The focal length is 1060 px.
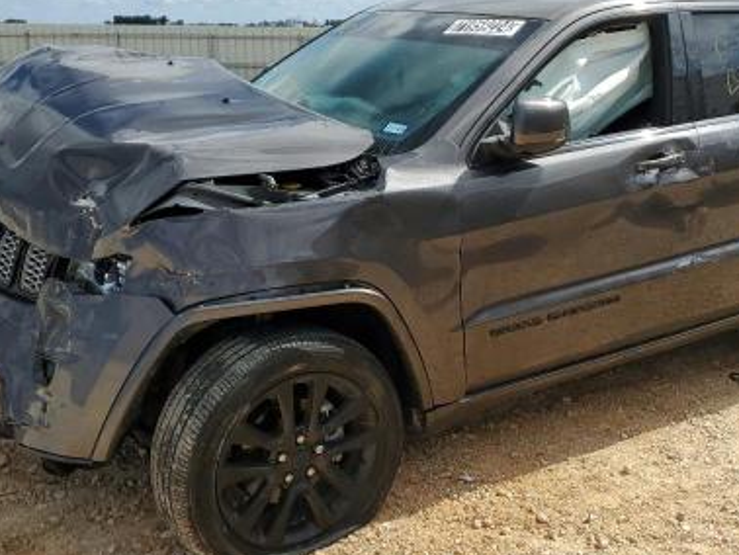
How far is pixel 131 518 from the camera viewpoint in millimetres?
3718

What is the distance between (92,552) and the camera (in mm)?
3527

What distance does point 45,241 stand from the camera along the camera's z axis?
315 centimetres

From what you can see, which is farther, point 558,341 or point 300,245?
point 558,341

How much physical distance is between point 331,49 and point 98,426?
6.90 ft

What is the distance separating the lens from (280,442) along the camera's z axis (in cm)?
328

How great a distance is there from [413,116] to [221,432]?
1.34m

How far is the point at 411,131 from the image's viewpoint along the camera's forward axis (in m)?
3.68

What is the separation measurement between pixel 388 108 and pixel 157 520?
1670 mm

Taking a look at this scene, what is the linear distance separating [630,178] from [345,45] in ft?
4.47

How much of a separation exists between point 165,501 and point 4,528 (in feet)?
2.63

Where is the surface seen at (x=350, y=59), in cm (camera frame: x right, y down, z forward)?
(-7, -89, 430)

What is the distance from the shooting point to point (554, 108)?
3.42 meters

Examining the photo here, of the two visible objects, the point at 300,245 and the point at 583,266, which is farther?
the point at 583,266

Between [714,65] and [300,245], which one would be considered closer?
[300,245]

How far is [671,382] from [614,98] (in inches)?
61.3

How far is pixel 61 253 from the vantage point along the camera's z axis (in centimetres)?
310

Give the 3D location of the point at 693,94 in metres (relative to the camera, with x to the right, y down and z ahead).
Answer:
(1.30, -0.73, 4.18)

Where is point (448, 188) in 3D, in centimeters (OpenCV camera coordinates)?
(26, -29, 348)

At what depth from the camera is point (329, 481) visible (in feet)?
11.2

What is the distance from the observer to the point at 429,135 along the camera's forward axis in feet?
11.9
